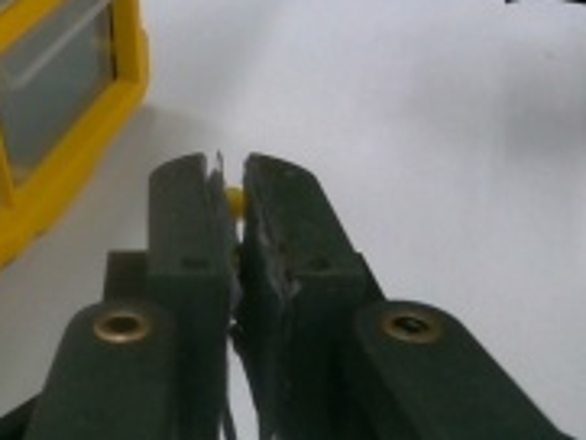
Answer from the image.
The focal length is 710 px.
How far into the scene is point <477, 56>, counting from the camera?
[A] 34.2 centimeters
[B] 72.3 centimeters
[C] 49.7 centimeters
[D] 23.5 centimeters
[C] 49.7 centimeters
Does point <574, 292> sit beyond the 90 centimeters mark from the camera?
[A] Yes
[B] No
[B] No
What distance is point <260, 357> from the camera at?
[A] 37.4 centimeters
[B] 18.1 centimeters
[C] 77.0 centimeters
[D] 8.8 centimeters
[D] 8.8 centimeters
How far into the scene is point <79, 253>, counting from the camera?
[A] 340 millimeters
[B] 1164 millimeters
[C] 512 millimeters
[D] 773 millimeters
[A] 340 millimeters
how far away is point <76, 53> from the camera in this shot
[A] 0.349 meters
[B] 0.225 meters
[A] 0.349 meters
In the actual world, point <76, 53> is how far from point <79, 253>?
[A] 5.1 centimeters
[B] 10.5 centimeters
[B] 10.5 centimeters
